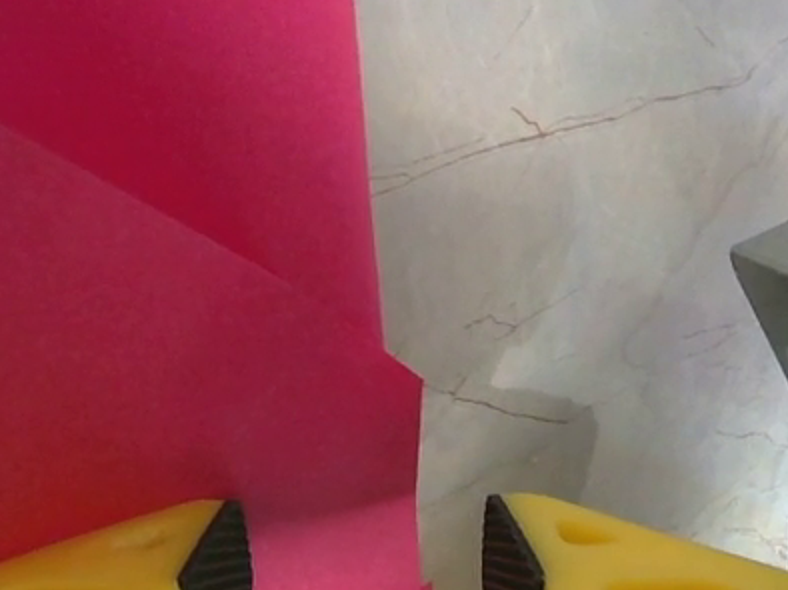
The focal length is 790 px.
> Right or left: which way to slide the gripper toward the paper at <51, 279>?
left
